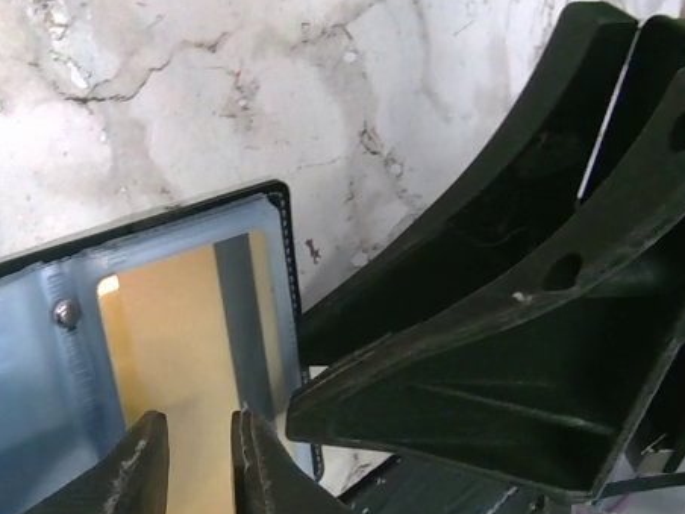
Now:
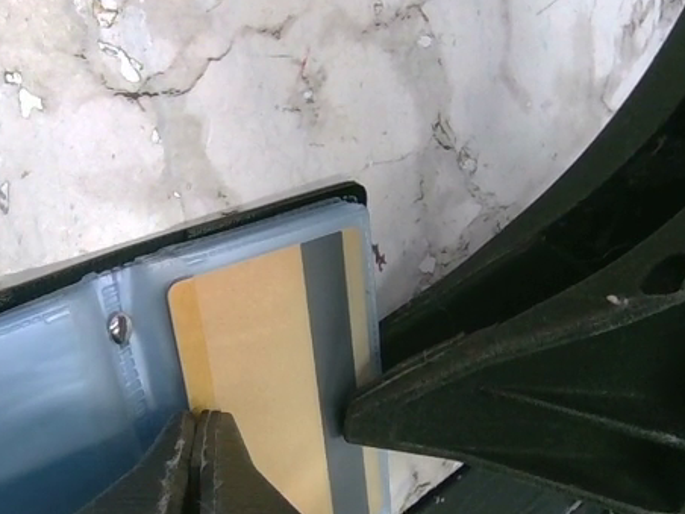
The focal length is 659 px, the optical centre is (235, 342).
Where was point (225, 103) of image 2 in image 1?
[166, 109]
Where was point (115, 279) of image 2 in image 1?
[61, 269]
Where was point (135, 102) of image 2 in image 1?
[84, 106]
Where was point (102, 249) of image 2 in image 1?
[56, 238]
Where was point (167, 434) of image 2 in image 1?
moved
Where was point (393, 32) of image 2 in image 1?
[320, 48]
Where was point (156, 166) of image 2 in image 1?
[104, 163]
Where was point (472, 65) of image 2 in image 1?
[394, 79]
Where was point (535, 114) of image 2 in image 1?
[456, 124]
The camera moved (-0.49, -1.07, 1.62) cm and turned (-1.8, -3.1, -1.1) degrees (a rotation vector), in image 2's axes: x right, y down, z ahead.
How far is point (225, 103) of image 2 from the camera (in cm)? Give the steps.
Match in image 1: (166, 109)
Lens distortion: small
With the camera's turn undone = (166, 109) rotated by (1.8, 3.1, 1.1) degrees = (206, 85)
Disparity in x = 206 - 225 = -19 px
Pixels from centre = 206 - 235 = -29 px
Depth = (focal length * move right - pixels from centre * move ahead) / disparity = (659 * (-0.49) - (-29) * 1.62) / (-19) = (-322.91 - (-46.98)) / (-19) = -275.93 / (-19) = 14.5 cm
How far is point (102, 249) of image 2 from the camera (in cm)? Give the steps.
Match in image 1: (56, 238)
Lens distortion: small
With the camera's turn undone = (56, 238) rotated by (1.8, 3.1, 1.1) degrees = (95, 215)
Disparity in y = 215 - 249 = -34 px
Pixels from centre = 215 - 342 = -127 px
Depth = (focal length * move down - pixels from centre * move ahead) / disparity = (659 * (-1.07) - (-127) * 1.62) / (-34) = (-705.13 - (-205.74)) / (-34) = -499.39 / (-34) = 14.7 cm
